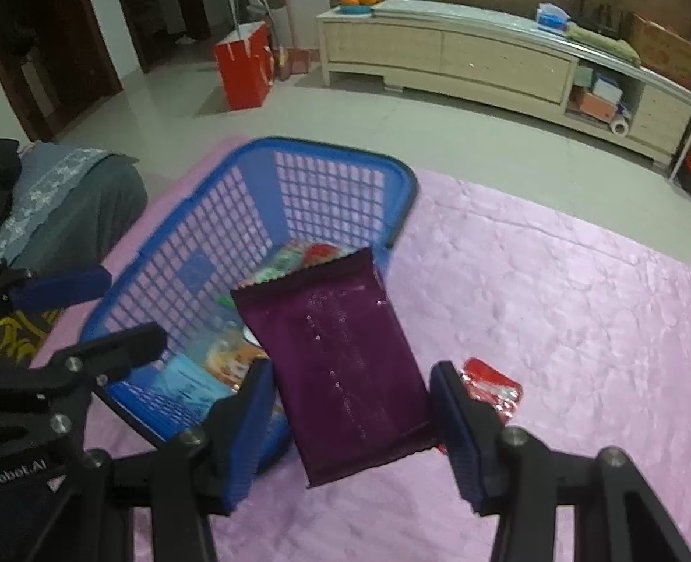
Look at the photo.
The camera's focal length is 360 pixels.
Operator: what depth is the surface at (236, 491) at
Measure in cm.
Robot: Roughly 6.9cm
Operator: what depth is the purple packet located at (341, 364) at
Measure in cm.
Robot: Roughly 11.4cm
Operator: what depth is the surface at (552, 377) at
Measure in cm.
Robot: Roughly 28.5cm
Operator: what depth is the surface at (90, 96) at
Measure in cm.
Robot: Roughly 217.1cm
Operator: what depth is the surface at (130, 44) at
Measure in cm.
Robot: Roughly 201.5cm
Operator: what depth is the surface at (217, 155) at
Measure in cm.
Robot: Roughly 53.6cm
